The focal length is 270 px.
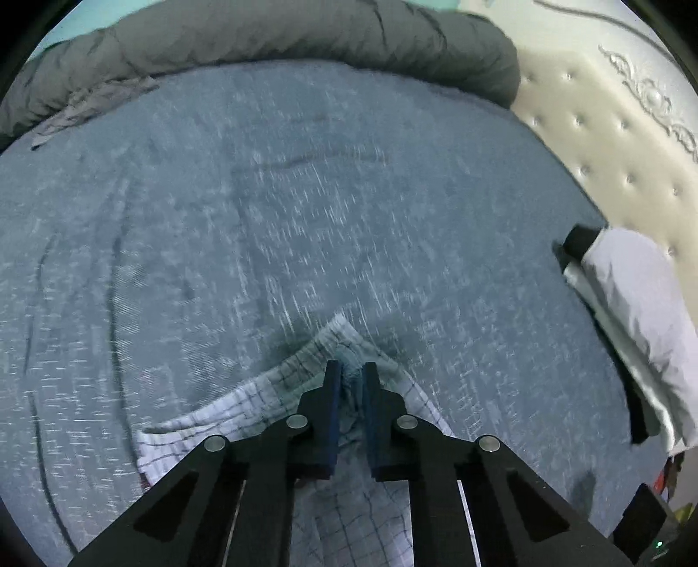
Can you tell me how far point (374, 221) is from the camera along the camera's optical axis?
0.225 metres

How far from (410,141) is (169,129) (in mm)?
305

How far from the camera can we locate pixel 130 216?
6.38 inches

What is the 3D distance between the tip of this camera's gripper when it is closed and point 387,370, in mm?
40

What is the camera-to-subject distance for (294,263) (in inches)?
7.35

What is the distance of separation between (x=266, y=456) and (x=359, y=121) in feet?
1.204

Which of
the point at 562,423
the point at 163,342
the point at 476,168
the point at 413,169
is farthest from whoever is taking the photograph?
the point at 476,168

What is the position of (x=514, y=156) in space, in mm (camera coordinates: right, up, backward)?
(316, 276, -399)

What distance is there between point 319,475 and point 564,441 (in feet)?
0.868

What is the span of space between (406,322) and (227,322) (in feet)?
0.398

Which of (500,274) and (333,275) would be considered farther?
(500,274)

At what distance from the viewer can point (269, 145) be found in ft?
0.774

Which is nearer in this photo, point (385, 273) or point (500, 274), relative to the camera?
point (385, 273)

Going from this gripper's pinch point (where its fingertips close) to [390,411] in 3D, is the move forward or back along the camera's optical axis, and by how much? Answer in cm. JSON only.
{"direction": "back", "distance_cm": 4.3}

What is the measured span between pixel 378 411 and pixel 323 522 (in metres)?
0.093

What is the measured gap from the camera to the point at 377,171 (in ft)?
0.851

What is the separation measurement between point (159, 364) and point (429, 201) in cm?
27.4

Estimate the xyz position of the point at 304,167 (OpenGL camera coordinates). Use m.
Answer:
(-0.043, 0.126, -0.233)

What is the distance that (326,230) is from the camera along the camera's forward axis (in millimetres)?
207

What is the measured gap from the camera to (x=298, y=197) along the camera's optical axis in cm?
21.4

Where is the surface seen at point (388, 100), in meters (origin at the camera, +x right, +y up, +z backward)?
(0.065, 0.338, -0.365)

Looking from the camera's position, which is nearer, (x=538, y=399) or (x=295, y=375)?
(x=295, y=375)

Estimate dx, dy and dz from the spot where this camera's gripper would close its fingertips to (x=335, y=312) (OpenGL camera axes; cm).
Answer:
(-0.9, 2.7, -4.9)

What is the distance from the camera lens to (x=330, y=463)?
0.212 feet

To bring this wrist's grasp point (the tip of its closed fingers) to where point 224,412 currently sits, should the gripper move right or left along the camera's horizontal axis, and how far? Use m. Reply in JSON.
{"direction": "left", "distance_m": 0.070}

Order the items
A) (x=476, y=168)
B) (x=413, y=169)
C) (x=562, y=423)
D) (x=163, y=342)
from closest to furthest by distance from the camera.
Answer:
(x=163, y=342), (x=562, y=423), (x=413, y=169), (x=476, y=168)

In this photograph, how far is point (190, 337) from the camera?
145mm
